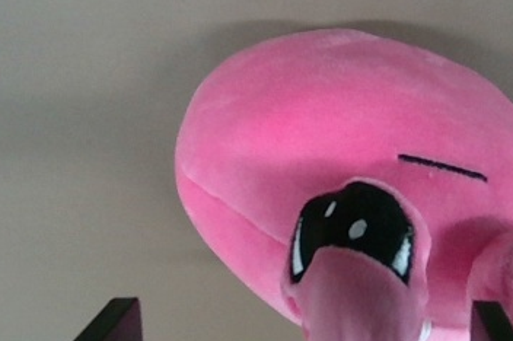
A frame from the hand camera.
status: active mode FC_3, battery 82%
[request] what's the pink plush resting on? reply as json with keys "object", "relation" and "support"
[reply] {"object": "pink plush", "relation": "on", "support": "plain beige surface"}
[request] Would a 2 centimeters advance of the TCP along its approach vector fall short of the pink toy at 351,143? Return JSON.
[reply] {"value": true}
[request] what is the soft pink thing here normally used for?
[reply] cuddling and playing
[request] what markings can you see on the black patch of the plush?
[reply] the black patch has a few small white and pale marks on it.
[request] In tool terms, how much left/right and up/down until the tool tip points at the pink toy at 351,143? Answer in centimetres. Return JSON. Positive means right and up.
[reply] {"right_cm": 1.4, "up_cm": 5.0}
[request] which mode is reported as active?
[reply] the active mode is FC_3.
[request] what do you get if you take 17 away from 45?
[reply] 28
